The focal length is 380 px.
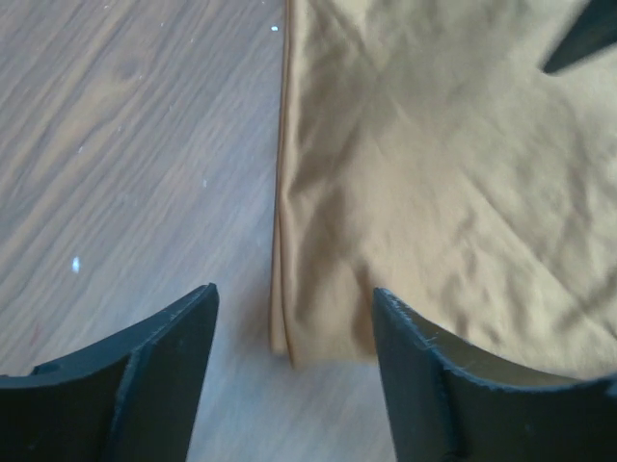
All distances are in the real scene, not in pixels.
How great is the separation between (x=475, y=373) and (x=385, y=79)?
0.22 meters

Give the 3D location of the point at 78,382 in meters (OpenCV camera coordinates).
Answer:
(-0.039, 0.024, 0.061)

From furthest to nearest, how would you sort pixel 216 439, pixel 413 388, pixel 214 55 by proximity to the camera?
pixel 214 55, pixel 216 439, pixel 413 388

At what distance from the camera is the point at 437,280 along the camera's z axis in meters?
0.23

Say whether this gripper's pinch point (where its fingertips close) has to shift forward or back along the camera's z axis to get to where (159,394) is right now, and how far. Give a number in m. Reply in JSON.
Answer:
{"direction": "back", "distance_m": 0.056}

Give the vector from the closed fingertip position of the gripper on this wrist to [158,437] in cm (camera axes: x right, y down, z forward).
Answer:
(-3.1, 2.6, -5.6)

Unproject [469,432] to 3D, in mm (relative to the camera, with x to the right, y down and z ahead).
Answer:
(25, 32, 60)

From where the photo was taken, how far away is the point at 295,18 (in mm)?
242

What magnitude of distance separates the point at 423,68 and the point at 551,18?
102mm

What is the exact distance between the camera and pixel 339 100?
9.42 inches

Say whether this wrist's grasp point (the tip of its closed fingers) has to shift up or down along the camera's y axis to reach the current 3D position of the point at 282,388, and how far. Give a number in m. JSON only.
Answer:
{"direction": "down", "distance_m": 0.066}

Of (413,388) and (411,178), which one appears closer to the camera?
(413,388)

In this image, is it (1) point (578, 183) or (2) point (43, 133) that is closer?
(2) point (43, 133)

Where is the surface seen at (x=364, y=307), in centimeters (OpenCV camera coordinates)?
(3.0, 4.5, 22.8)

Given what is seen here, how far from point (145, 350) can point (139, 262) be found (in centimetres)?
15.0

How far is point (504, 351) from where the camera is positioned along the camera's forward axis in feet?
0.76

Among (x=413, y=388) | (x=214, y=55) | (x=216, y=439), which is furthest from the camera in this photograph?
(x=214, y=55)

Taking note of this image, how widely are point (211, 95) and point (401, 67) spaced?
124 millimetres

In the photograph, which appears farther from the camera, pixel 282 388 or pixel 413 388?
pixel 282 388

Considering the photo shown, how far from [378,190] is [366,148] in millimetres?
27

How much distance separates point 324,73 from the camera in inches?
9.45

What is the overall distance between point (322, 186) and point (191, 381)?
146 millimetres

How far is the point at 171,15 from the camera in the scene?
23.5 centimetres

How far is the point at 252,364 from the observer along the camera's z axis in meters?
0.22

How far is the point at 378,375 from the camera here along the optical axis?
0.23 meters

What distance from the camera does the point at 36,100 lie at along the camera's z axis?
223 millimetres

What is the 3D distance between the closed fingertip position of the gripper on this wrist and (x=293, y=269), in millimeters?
78
